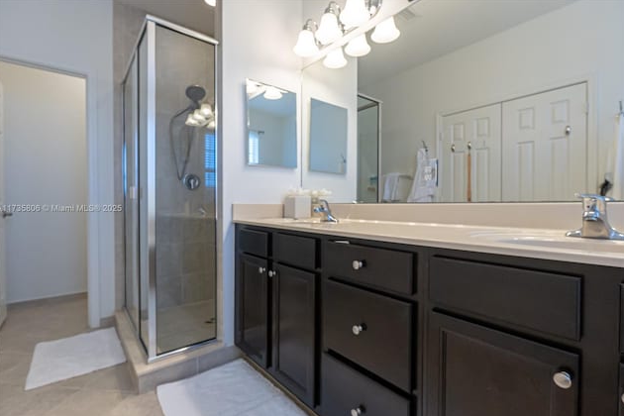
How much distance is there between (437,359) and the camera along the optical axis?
766 mm

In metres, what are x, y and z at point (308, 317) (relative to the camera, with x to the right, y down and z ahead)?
(-0.02, 0.46, 1.19)

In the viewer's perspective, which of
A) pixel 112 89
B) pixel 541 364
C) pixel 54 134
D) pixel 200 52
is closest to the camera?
pixel 541 364

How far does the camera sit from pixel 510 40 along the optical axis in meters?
1.16

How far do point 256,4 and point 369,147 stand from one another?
47.4 inches

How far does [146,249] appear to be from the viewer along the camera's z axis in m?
1.77

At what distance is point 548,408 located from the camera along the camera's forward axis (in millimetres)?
584

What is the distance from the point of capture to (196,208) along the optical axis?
1947 mm

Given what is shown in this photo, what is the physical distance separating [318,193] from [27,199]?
112 inches

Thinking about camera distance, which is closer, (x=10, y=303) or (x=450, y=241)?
(x=450, y=241)

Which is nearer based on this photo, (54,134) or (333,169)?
(333,169)

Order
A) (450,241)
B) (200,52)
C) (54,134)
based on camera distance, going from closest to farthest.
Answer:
(450,241)
(200,52)
(54,134)

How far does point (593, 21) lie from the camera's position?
98 centimetres

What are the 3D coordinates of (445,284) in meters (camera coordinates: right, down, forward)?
(0.35, 0.20, 0.75)

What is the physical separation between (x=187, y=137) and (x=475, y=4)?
1.78m

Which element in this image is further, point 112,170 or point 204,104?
point 112,170

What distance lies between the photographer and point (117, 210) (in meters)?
2.38

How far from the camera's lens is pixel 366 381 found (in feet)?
3.10

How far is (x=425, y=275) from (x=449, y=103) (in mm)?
945

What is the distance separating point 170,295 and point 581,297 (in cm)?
203

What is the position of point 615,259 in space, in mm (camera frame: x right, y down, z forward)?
(546, 92, 512)

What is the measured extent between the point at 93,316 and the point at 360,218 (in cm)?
224

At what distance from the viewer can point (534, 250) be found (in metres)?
0.60
